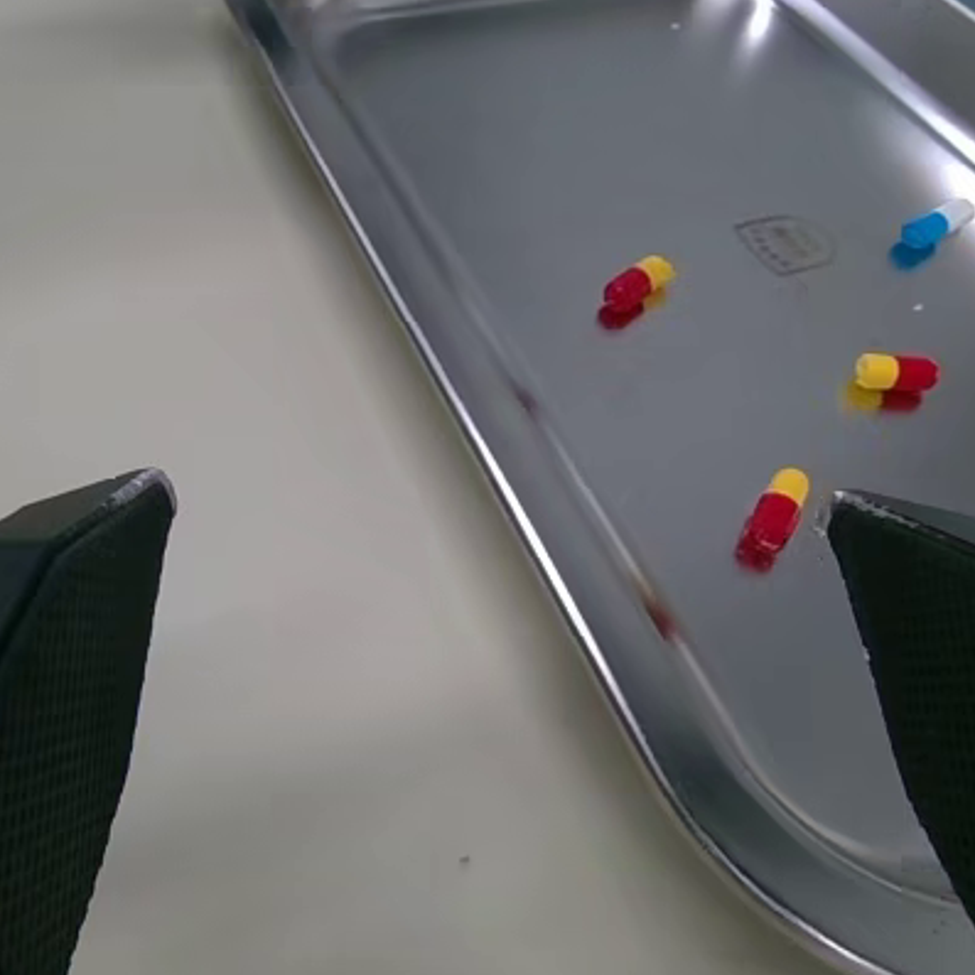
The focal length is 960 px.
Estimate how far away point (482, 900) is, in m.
0.143
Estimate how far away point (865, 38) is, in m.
0.301
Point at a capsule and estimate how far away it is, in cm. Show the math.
Pixel: (880, 372)
Edge pixels: (855, 370), (936, 375)
Size in the image = √((936 − 855)² + (375 − 370)²) = 81 px
Real size ≈ 1.8 cm
Depth = focal length × real size ÷ size in the image = 960 × 1.8 ÷ 81 = 21.3 cm
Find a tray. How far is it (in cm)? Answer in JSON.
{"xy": [568, 20], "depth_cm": 30.0}
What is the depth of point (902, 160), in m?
0.269
